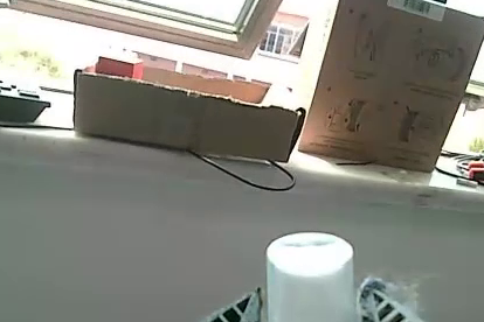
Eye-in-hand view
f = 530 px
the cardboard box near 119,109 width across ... 49 millimeters
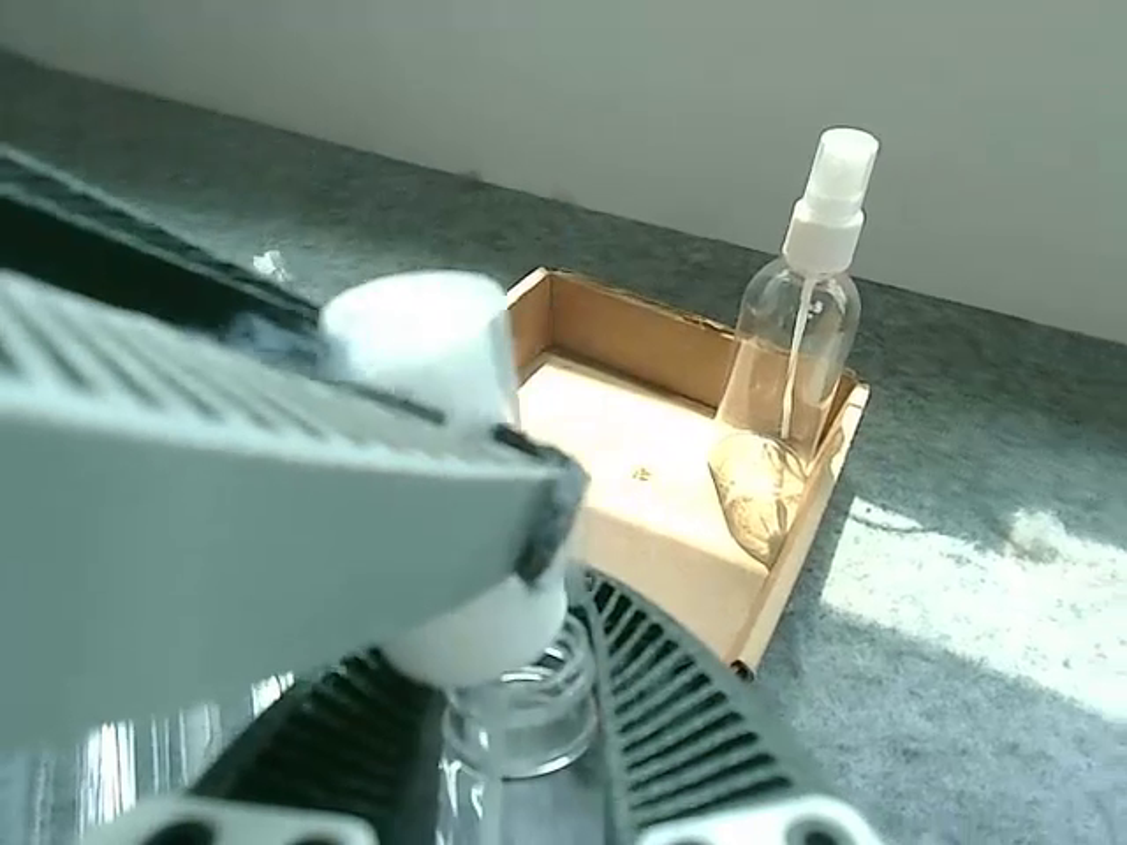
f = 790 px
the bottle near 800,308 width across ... 40 millimeters
